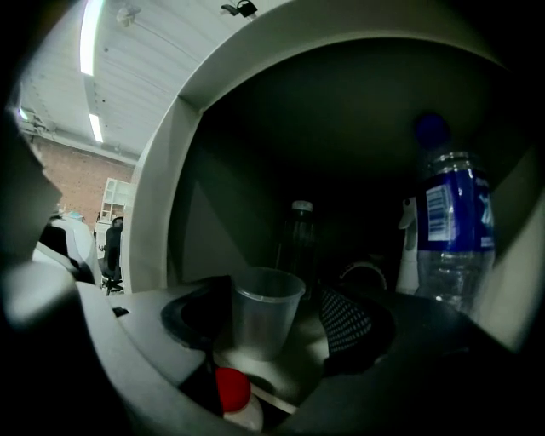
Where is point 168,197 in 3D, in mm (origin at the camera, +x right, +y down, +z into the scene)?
(-68, -12, 70)

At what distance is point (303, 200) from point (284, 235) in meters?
0.079

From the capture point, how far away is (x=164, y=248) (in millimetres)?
69

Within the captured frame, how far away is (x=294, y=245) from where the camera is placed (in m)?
0.214

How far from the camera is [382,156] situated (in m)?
0.123

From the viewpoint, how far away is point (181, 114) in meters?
0.067

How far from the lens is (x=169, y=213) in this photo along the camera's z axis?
0.071 meters

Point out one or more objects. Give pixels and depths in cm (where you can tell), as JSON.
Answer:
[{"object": "open locker", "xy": [160, 214], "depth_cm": 6.7}, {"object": "dark bottle", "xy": [298, 239], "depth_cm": 21.4}, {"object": "water bottle", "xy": [449, 224]}, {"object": "clear plastic cup", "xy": [266, 309]}]

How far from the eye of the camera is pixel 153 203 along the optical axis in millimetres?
63

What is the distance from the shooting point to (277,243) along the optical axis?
22.9 cm

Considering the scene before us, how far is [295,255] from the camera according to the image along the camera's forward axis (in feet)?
0.692

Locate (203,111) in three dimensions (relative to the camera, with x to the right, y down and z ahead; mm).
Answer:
(-53, -80, 74)
